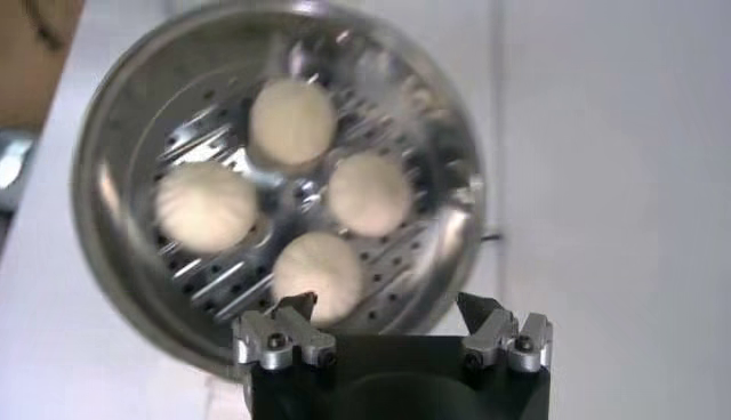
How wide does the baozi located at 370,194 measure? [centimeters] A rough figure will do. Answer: 8 centimetres
